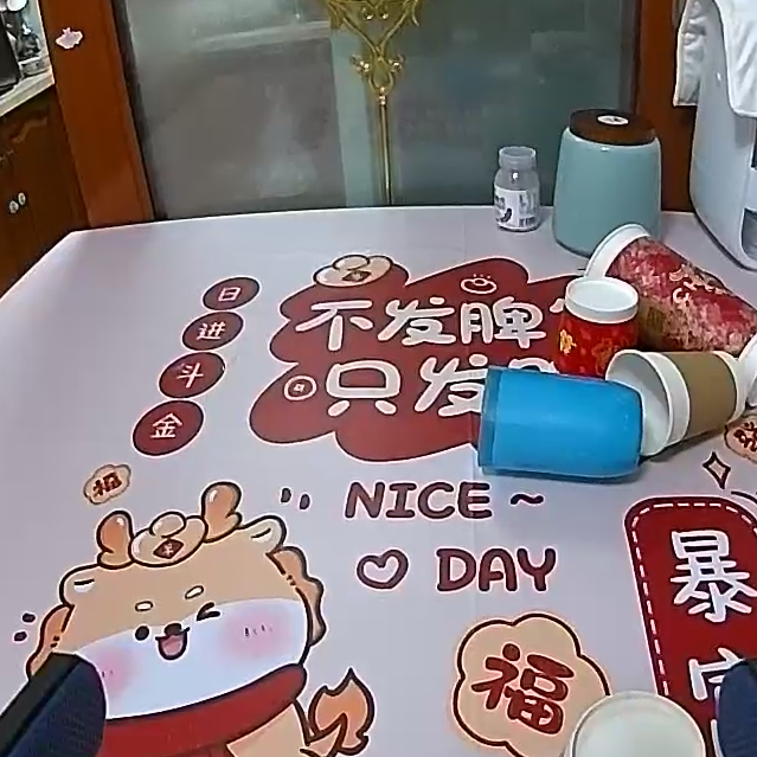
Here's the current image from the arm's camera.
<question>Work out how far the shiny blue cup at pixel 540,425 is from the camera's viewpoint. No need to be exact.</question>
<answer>44 cm</answer>
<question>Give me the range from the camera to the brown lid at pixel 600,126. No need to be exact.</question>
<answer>64 cm</answer>
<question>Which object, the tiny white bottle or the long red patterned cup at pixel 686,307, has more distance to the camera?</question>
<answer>the tiny white bottle</answer>
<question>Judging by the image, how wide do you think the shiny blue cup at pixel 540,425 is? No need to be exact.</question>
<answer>6 cm</answer>
